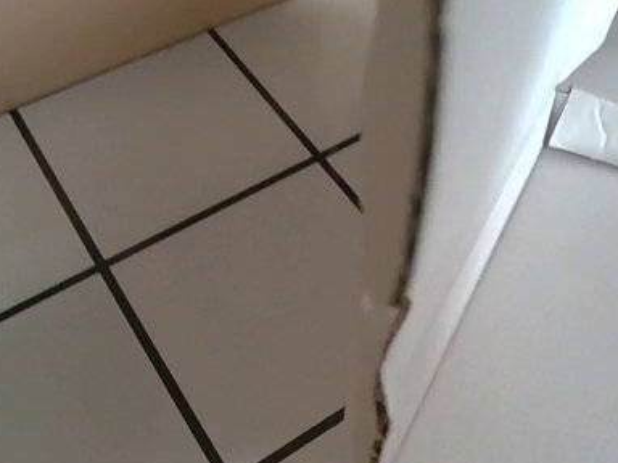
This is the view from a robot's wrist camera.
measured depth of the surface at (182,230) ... 10.2 inches
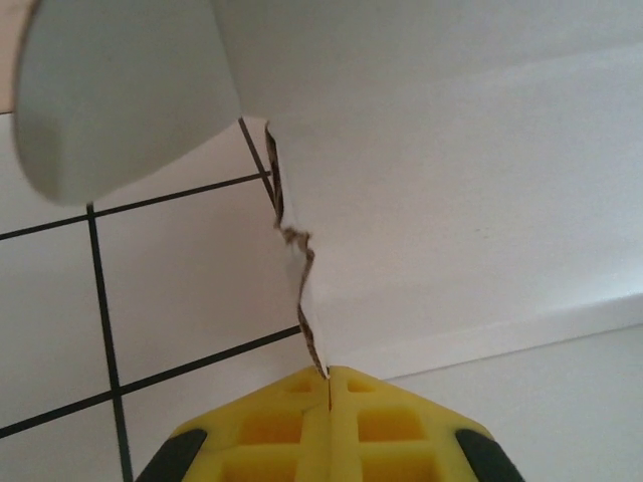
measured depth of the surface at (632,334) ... 8.3 inches
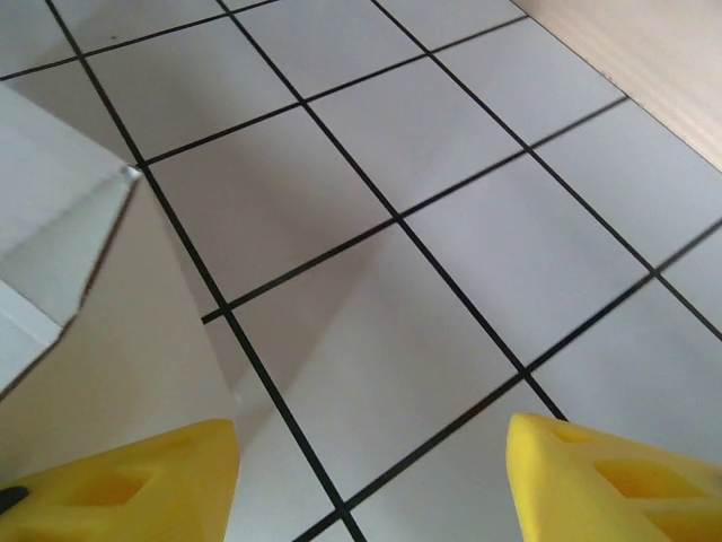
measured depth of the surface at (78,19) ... 11.4 inches
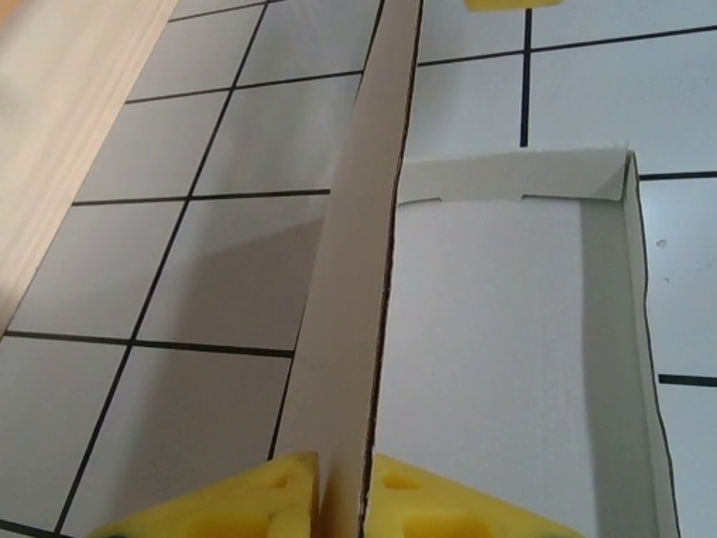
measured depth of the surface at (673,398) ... 8.4 inches
